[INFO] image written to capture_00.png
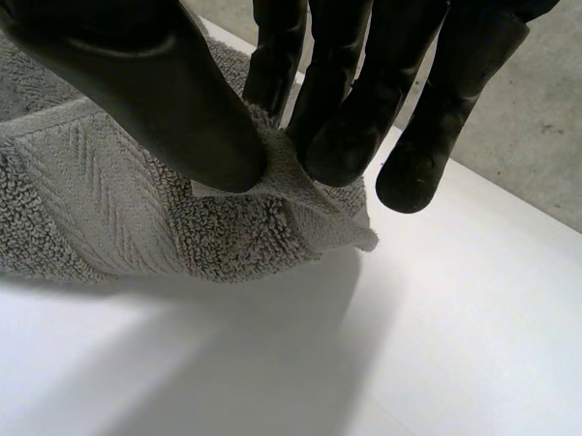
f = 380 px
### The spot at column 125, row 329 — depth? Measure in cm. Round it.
roughly 15 cm

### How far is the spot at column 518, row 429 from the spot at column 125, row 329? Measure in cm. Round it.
roughly 19 cm

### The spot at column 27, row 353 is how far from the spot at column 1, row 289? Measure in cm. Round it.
roughly 3 cm

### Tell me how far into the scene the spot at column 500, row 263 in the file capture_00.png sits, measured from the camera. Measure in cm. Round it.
roughly 34 cm

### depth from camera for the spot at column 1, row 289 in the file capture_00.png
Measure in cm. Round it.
roughly 14 cm

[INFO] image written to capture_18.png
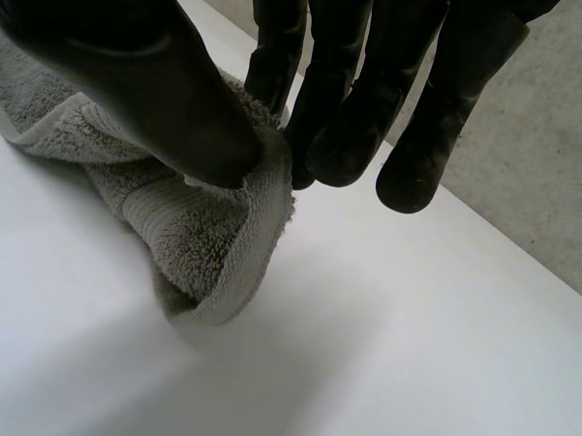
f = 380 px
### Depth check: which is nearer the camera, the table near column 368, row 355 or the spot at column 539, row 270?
the table near column 368, row 355

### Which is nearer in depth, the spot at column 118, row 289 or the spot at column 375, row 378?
the spot at column 118, row 289

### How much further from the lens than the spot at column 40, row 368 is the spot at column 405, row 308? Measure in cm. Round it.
roughly 14 cm

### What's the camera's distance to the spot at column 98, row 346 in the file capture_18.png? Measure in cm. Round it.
roughly 15 cm

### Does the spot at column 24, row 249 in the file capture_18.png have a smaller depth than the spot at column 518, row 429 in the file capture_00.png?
yes

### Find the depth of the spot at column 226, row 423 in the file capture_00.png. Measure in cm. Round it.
roughly 14 cm

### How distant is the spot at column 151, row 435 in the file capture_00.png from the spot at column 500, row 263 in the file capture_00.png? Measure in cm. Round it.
roughly 32 cm

